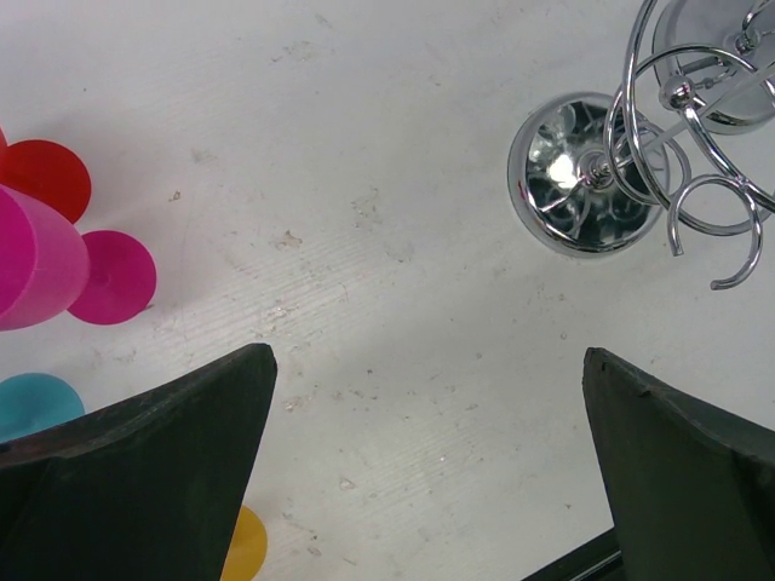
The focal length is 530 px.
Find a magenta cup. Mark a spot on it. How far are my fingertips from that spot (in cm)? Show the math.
Where the fingertips would meet: at (427, 356), depth ~ 14.9 cm
Magenta cup: at (11, 251), depth ~ 25.5 cm
Ahead = object depth - fingertip depth = 25.5 - 14.9 = 10.6 cm
Right of the fingertips ~ -20.8 cm
Down from the fingertips ~ -3.9 cm
Distance = sqrt(ahead**2 + right**2 + down**2) = sqrt(10.6**2 + (-20.8)**2 + (-3.9)**2) = 23.7 cm
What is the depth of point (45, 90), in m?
0.406
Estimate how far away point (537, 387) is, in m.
0.461
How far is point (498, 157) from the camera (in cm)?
46.3
